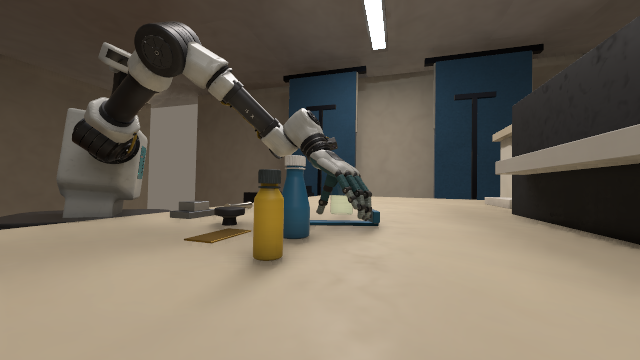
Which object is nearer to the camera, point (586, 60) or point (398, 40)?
point (586, 60)

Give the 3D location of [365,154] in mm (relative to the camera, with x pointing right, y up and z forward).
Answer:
(879, 493, 4835)

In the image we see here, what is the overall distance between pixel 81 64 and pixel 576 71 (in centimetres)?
662.9

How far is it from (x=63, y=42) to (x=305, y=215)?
18.609ft

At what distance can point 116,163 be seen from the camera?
72.9 cm

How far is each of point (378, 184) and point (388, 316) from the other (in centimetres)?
470.5

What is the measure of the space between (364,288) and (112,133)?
687 mm

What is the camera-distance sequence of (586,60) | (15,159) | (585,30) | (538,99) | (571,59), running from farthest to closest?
(15,159) → (571,59) → (585,30) → (538,99) → (586,60)

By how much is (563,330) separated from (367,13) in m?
3.42

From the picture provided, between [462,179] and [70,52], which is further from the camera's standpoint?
[70,52]

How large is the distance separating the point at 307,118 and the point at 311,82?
13.459 ft

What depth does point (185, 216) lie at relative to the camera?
23.00 inches

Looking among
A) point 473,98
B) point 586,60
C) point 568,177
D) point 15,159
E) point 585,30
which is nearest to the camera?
point 586,60

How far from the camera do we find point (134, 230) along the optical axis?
43.4 cm

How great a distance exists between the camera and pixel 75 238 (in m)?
0.36

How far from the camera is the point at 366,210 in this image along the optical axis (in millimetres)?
494

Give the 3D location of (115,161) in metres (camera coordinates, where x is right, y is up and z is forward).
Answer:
(-0.595, 0.054, 0.728)

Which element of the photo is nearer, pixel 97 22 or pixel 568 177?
pixel 568 177

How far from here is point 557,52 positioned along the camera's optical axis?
3857mm

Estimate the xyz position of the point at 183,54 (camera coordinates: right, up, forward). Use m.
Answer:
(-0.265, 0.244, 0.485)

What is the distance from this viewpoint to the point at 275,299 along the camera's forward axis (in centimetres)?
18.4

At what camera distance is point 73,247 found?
1.035ft

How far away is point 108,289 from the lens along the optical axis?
0.20 metres
